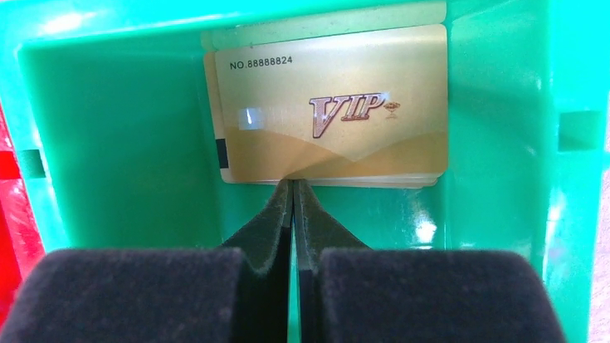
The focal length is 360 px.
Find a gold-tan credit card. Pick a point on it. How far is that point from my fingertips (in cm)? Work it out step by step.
Where the fingertips would meet: pixel (293, 186), depth ~ 15.0 cm
Gold-tan credit card: pixel (328, 104), depth ~ 13.6 cm
Ahead = object depth - fingertip depth = 13.6 - 15.0 = -1.4 cm
Right of the fingertips ~ 1.3 cm
Down from the fingertips ~ -3.2 cm
Total distance = sqrt(ahead**2 + right**2 + down**2) = sqrt((-1.4)**2 + 1.3**2 + (-3.2)**2) = 3.7 cm
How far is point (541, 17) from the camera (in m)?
0.060
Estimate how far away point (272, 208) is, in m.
0.109
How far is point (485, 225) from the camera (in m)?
0.099
